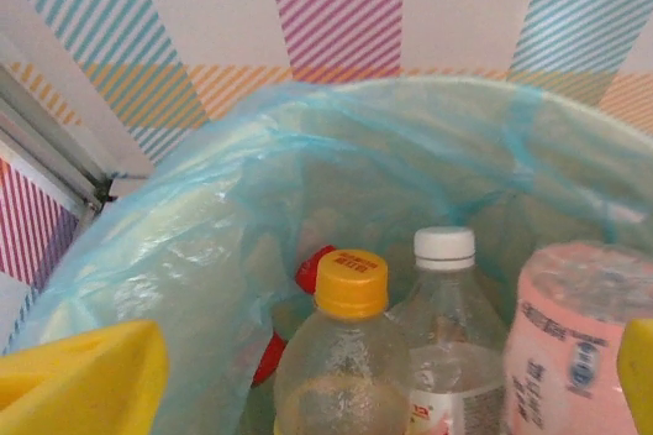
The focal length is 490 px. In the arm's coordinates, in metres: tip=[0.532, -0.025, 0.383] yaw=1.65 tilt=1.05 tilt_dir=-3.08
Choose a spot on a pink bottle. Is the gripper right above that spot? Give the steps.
Pink bottle: at (586, 347)
Going straight down, the gripper lands at: (382, 421)
Offset right in the image ≈ 0.060 m
Offset up in the image ≈ 0.011 m
Image right, in the arm's axes = (cos(yaw), sin(yaw)) = (cos(1.65), sin(1.65)) = (-0.079, 0.997)
Image up, in the arm's axes = (-sin(yaw), cos(yaw)) = (-0.997, -0.079)
Move = offset right × image right + offset up × image up = 0.060 × (-0.079, 0.997) + 0.011 × (-0.997, -0.079) = (-0.016, 0.059) m
Goal = tip + move = (0.532, -0.025) + (-0.016, 0.059) = (0.516, 0.034) m
Length of the move = √((-0.016)² + 0.059²) = 0.061 m
Lined up (within 0.02 m)? 0.061 ≥ 0.02, so no
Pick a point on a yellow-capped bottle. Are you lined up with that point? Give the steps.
Yellow-capped bottle: at (347, 360)
Going straight down, the gripper lands at: (382, 421)
Offset right in the image ≈ -0.014 m
Offset up in the image ≈ 0.021 m
Image right, in the arm's axes = (cos(yaw), sin(yaw)) = (cos(1.65), sin(1.65)) = (-0.079, 0.997)
Image up, in the arm's axes = (-sin(yaw), cos(yaw)) = (-0.997, -0.079)
Move = offset right × image right + offset up × image up = -0.014 × (-0.079, 0.997) + 0.021 × (-0.997, -0.079) = (-0.020, -0.016) m
Goal = tip + move = (0.532, -0.025) + (-0.020, -0.016) = (0.512, -0.041) m
Length of the move = √((-0.020)² + (-0.016)²) = 0.026 m
Lined up (within 0.02 m)? 0.026 ≥ 0.02, so no
